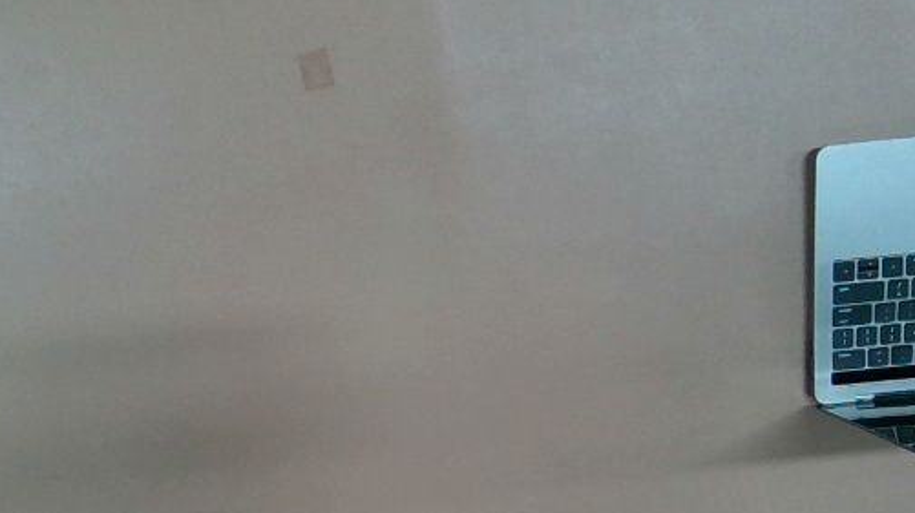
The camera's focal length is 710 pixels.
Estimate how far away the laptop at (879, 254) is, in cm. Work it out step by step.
True size ~ 22.6 cm
Edge pixels: (879, 141), (879, 435)
Size in the image = 435 - 141 = 294 px
Depth = focal length * true size / size in the image = 710 * 22.6 / 294 = 54.6 cm
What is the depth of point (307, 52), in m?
0.546
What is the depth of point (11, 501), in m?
0.621
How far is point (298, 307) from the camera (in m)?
0.582
